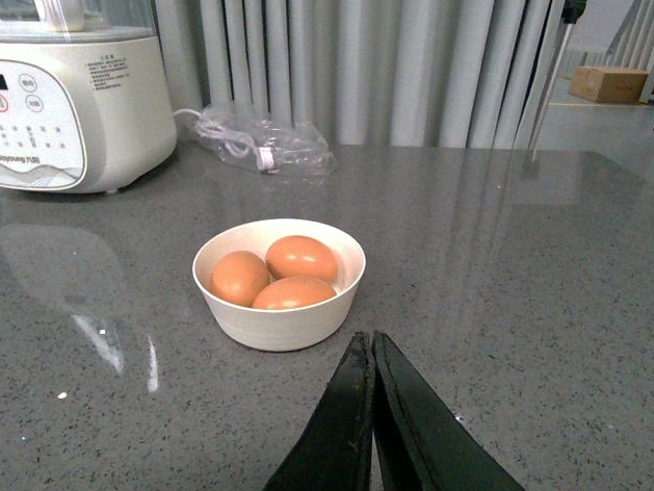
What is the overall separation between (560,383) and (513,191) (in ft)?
1.071

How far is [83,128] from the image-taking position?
0.418 m

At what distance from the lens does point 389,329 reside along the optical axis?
29.4 cm

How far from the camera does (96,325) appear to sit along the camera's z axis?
293 mm

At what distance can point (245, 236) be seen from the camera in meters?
0.321

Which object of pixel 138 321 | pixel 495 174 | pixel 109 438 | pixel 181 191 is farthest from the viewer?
pixel 495 174

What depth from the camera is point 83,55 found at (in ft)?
1.321

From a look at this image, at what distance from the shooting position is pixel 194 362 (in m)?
0.264

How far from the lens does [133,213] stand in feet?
1.475

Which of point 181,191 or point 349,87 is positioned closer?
point 181,191

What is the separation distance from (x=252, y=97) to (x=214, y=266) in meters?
0.445

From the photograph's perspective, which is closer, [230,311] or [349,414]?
[349,414]

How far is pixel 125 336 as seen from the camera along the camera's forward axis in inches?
11.15

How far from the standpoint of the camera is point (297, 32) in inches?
23.71

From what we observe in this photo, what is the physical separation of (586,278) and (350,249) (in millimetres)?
213

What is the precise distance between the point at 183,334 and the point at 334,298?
0.115m

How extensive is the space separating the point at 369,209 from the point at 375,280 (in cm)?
14.5

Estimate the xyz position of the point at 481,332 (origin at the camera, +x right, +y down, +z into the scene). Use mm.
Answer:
(110, 62, 292)

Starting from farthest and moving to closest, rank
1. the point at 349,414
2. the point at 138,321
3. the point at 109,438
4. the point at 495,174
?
the point at 495,174 → the point at 138,321 → the point at 109,438 → the point at 349,414

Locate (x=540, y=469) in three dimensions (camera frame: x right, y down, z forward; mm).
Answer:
(107, 113, 205)

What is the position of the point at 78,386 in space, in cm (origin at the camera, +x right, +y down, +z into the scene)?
(-14.9, 8.5, 24.5)

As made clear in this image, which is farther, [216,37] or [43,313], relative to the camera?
[216,37]

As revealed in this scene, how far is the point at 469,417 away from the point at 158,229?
1.098 feet
